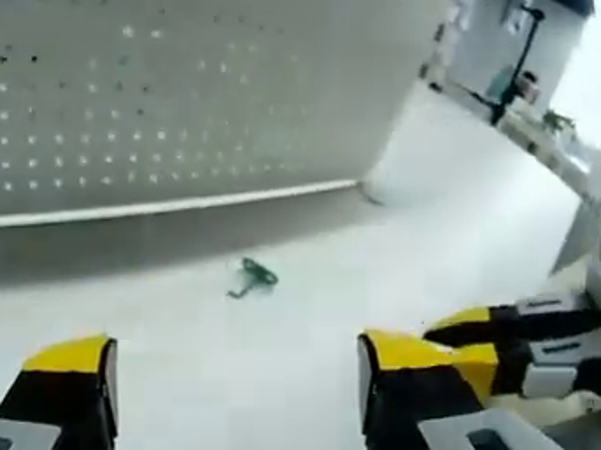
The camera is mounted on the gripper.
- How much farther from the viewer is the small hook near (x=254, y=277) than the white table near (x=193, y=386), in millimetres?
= 117
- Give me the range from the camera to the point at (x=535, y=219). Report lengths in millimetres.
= 905
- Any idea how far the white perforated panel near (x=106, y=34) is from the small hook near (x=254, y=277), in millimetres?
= 277
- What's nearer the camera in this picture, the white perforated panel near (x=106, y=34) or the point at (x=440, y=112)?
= white perforated panel near (x=106, y=34)
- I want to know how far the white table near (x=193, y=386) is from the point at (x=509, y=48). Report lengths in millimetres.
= 5018
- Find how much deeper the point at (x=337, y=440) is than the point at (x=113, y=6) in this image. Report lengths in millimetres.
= 60
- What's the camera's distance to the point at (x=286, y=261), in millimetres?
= 431
